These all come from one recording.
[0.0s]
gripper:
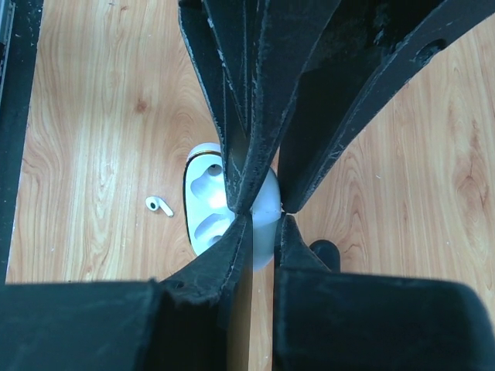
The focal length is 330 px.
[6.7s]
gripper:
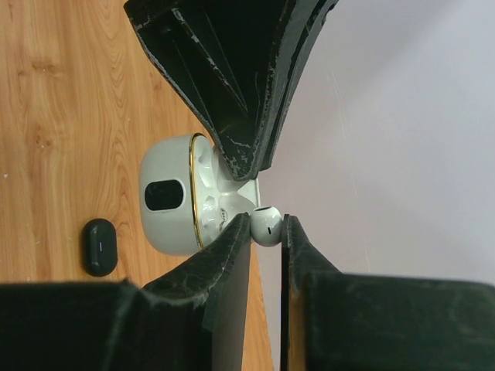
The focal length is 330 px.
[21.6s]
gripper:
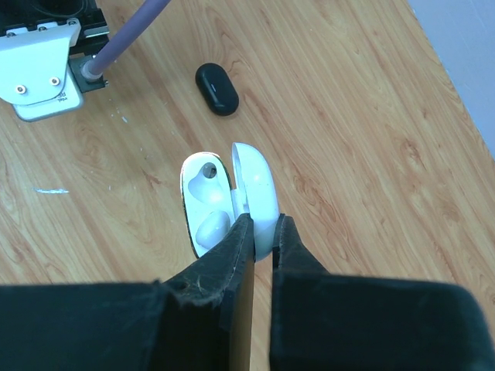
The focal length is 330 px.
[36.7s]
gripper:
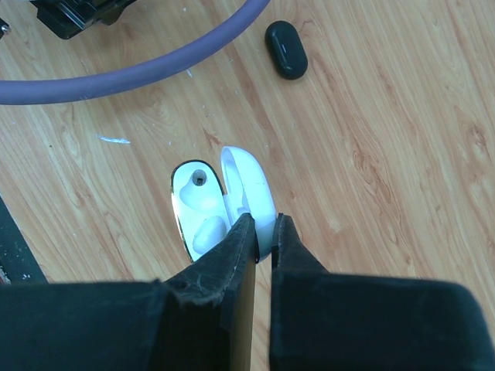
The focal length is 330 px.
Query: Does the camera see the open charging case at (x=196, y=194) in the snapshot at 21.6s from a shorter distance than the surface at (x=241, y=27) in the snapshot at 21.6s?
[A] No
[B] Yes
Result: [B]
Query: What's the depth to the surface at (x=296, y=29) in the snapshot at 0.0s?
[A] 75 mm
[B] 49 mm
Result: [A]
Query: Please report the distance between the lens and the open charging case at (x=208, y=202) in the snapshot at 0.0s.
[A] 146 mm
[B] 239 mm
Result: [A]
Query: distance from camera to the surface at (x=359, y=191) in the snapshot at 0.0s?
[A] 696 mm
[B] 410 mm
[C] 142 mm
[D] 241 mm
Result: [B]
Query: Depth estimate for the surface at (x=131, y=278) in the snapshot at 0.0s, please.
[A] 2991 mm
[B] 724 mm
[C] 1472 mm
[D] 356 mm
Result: [D]
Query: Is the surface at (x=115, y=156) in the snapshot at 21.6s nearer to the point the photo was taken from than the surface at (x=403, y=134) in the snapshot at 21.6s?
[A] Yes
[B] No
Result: [A]
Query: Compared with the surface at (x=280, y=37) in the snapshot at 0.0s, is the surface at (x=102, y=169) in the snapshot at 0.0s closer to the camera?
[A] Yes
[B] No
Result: [B]
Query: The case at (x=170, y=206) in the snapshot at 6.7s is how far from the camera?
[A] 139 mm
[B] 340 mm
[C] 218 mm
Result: [A]
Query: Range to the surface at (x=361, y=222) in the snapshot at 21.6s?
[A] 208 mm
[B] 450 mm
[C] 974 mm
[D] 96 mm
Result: [B]
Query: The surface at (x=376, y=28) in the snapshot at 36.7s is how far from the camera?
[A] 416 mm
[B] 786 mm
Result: [A]
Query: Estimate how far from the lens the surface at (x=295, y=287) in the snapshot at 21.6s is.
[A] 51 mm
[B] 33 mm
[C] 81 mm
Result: [B]
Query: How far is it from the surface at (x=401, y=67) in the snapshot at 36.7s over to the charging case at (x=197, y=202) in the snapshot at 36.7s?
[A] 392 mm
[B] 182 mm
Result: [A]
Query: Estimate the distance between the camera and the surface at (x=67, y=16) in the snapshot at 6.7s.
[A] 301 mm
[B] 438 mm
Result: [B]
